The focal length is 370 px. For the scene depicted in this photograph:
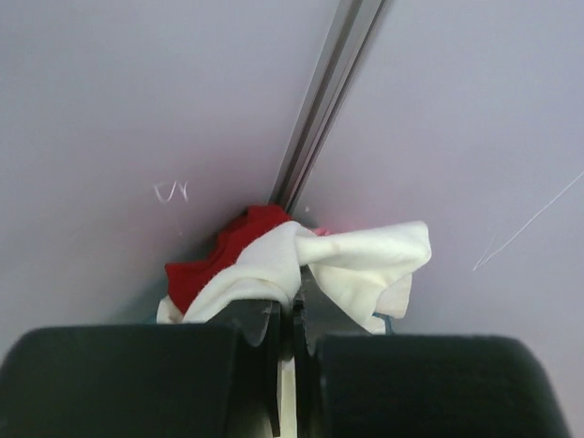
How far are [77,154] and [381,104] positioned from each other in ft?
0.878

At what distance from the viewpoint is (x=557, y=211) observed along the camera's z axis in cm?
29.3

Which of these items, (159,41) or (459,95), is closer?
(159,41)

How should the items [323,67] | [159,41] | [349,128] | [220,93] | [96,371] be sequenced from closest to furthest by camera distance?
[96,371]
[159,41]
[220,93]
[323,67]
[349,128]

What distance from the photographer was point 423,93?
1.041ft

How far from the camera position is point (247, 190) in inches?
17.00

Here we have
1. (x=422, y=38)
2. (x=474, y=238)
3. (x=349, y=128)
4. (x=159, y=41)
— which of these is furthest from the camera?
(x=349, y=128)

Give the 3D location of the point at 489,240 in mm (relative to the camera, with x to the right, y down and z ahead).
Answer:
(194, 21, 355)

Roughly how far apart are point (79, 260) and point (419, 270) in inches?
14.46

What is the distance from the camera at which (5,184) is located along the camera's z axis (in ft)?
0.589

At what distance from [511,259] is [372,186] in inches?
6.37

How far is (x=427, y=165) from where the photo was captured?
14.03 inches

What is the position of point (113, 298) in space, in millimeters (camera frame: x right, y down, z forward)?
(-181, 81, 371)

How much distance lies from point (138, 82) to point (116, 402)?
198 mm

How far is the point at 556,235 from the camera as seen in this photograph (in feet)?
0.998

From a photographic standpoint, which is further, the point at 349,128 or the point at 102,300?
the point at 349,128

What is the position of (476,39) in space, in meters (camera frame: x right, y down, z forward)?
(0.135, -0.131, 0.265)

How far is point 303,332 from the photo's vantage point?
0.073 m

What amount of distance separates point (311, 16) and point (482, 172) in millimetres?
195

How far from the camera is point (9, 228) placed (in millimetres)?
202

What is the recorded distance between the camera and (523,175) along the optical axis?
0.972 ft

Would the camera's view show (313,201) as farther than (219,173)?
Yes

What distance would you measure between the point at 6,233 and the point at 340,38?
0.924ft
